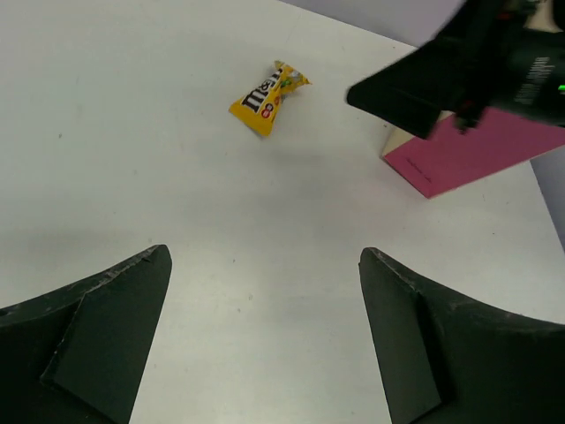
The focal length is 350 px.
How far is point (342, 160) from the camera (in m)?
0.518
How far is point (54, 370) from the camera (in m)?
0.075
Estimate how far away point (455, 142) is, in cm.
46.4
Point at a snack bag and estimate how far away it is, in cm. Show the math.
Location: (256, 108)
Endpoints: (246, 125), (290, 67)
Apparent span = √((290 - 246)² + (125 - 67)²) = 73 px
Actual span ≈ 10.4 cm
Distance = focal length · actual span / apparent span = 350 · 10.4 / 73 = 49.9 cm
